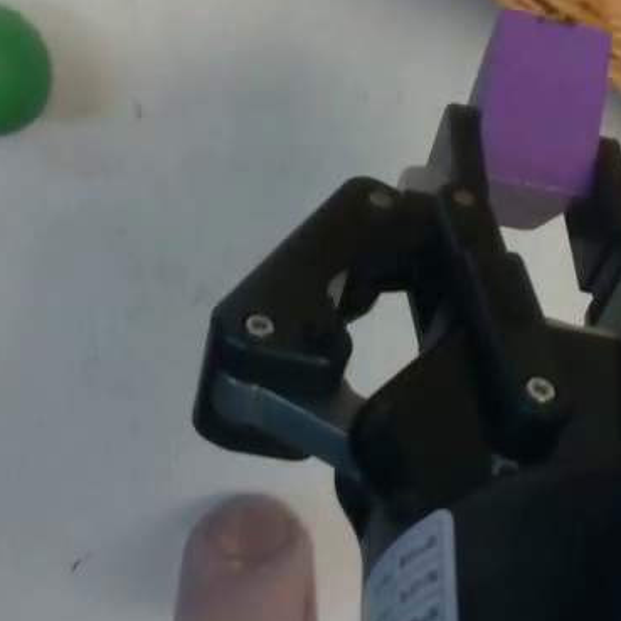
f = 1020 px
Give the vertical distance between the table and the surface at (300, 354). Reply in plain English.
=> Relative to the table, the height of the surface at (300, 354) is 239 mm.
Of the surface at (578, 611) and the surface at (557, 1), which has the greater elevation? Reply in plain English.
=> The one that's higher is the surface at (578, 611).
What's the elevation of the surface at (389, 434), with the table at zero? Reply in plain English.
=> Measured up from the table, the surface at (389, 434) is at 257 mm.
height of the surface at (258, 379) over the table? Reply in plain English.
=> Measured up from the table, the surface at (258, 379) is at 240 mm.
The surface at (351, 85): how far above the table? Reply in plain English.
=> The surface at (351, 85) is 0 mm above the table.
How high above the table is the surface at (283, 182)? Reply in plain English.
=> Measured up from the table, the surface at (283, 182) is at 0 mm.
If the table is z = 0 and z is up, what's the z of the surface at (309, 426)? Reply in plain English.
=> Measured up from the table, the surface at (309, 426) is at 245 mm.
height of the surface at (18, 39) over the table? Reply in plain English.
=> Relative to the table, the height of the surface at (18, 39) is 22 mm.
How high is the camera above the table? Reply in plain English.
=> The lens's height over the table is 362 mm.
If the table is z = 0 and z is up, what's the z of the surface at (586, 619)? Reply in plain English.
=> Measured up from the table, the surface at (586, 619) is at 296 mm.
